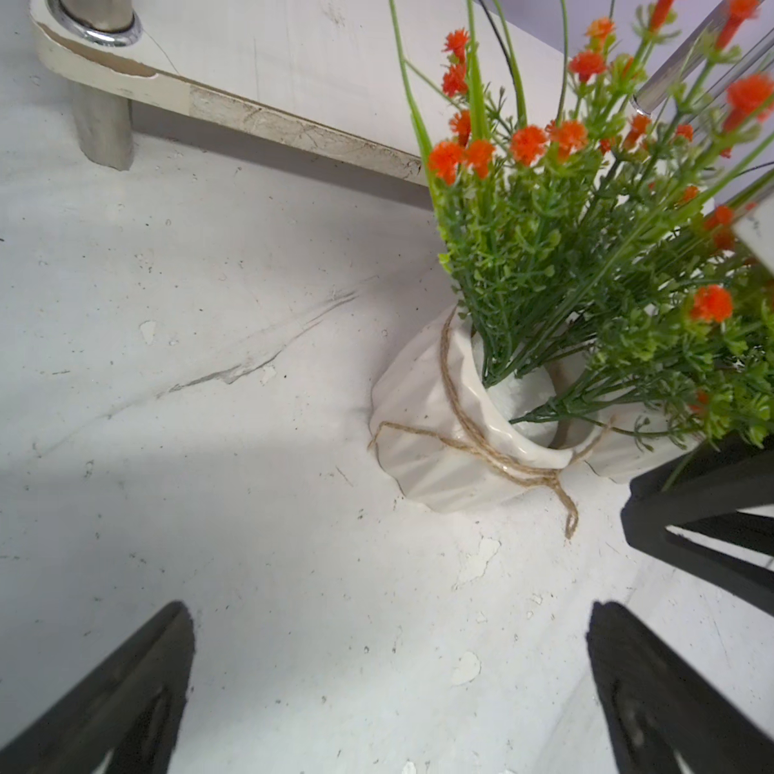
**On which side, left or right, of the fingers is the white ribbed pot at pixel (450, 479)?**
right

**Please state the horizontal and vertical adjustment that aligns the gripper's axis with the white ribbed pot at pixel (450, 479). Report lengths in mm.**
right: 23, down: 37

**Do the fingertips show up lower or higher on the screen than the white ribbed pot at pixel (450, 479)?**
lower

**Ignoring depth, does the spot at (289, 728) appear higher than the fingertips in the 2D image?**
no

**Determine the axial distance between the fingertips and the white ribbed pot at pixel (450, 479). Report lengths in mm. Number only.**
93

